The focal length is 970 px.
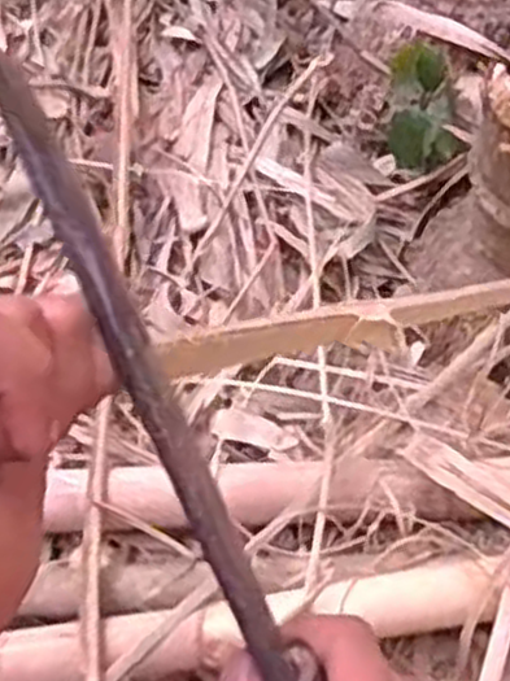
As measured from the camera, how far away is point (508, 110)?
0.700m

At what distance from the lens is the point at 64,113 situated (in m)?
1.107

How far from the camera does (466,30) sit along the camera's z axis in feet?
3.241

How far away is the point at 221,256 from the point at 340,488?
33.1cm

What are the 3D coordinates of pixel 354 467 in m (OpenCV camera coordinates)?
(0.079, 0.097, 0.776)

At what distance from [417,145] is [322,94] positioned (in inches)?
7.02

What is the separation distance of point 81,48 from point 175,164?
0.212 metres

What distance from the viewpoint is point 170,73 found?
3.711ft

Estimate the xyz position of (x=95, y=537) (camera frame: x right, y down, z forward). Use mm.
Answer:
(-118, 145, 774)

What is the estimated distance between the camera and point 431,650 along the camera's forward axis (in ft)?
2.483

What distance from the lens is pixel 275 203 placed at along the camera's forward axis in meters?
1.026

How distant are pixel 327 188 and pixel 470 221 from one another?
22.2 centimetres

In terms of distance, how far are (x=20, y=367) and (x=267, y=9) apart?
3.390ft

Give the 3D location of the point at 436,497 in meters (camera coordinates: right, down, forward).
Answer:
(0.144, 0.122, 0.781)

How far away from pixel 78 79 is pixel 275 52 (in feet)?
0.773

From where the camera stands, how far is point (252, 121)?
109.1 cm

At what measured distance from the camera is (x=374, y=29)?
106.0 cm

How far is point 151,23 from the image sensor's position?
1.189 metres
